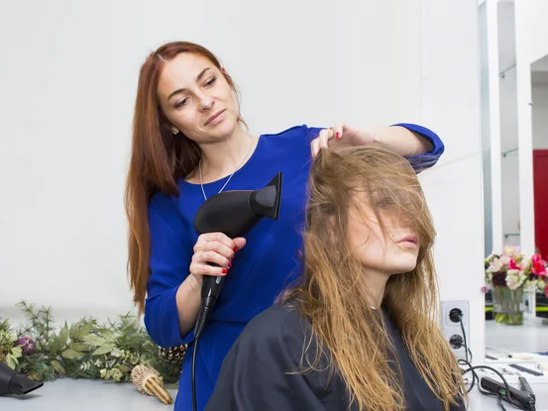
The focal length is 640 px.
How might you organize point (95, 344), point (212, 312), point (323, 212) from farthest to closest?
point (95, 344), point (212, 312), point (323, 212)

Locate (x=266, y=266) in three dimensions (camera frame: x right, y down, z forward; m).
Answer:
(-0.02, 0.13, 1.35)

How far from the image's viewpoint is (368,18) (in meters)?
2.22

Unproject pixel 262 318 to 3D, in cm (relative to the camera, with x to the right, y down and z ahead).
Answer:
(-2, 19, 107)

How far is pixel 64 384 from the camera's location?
6.78ft

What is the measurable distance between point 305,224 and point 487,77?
1.40 m

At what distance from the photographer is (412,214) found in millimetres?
1133

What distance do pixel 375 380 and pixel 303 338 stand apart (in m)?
0.14

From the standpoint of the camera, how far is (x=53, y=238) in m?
2.19

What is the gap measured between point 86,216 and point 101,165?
182mm

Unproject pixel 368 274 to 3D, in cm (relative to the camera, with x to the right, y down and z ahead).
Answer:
(17, 12, 115)

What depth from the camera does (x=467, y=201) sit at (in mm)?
2165

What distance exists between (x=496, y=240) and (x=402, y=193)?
1.31 m

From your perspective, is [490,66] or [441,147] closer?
[441,147]

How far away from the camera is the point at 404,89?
2.21m

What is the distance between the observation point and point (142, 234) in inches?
57.0

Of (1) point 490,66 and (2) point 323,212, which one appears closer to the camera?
(2) point 323,212

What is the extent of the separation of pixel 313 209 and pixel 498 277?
4.51 feet

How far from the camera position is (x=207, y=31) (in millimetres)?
2224

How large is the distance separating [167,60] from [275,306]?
0.62 metres

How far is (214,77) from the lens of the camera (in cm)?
140

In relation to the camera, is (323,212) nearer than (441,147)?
Yes

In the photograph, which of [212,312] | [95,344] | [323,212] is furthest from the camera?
[95,344]
